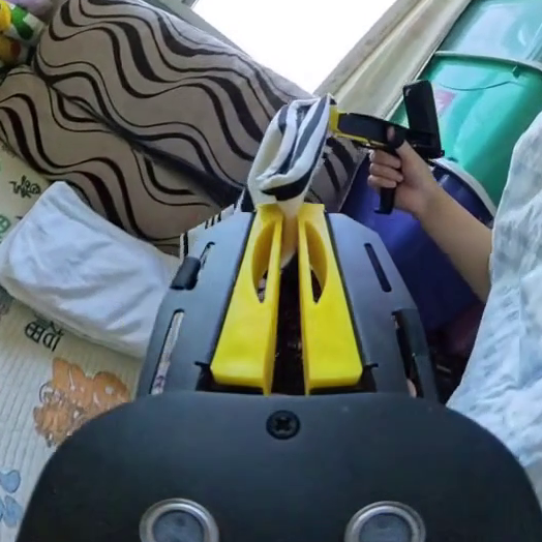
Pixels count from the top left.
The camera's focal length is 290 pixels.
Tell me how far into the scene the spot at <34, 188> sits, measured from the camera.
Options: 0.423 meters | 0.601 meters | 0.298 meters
0.601 meters
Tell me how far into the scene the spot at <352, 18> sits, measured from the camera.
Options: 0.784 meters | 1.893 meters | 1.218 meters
0.784 meters
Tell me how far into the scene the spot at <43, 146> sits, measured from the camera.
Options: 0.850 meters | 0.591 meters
0.591 meters
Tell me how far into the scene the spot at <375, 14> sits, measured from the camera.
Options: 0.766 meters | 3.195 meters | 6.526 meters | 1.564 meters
0.766 meters
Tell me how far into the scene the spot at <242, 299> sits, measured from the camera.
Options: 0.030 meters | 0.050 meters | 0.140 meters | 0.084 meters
0.084 meters
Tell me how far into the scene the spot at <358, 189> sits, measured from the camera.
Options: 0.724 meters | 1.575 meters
0.724 meters
